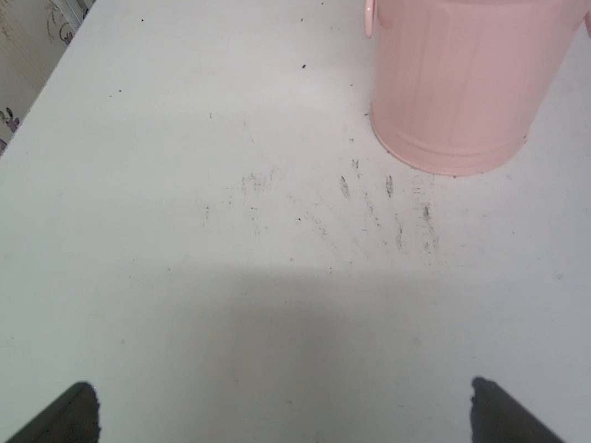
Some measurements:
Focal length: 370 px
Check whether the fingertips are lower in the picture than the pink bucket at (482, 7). yes
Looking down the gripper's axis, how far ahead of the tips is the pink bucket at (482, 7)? 8.9 centimeters
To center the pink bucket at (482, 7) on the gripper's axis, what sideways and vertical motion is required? right: 7.1 centimeters, up: 8.3 centimeters
